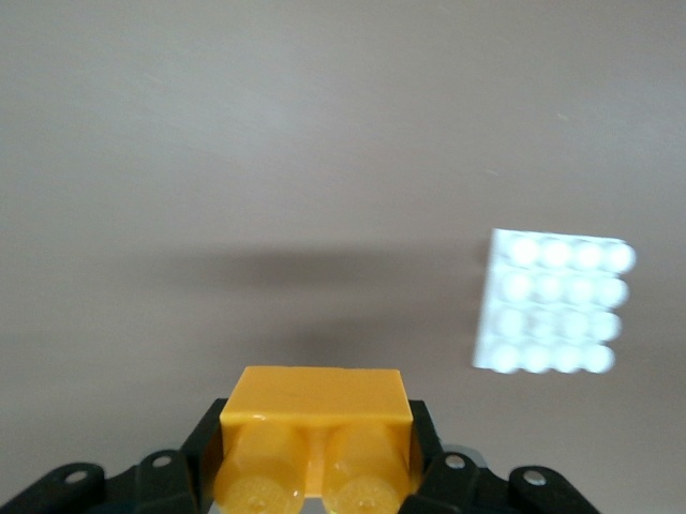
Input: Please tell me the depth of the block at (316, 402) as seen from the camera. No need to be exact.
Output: 14 cm.
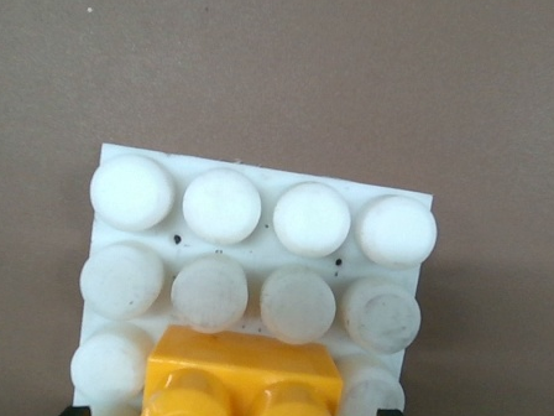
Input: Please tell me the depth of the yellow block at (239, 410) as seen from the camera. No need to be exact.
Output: 15 cm.
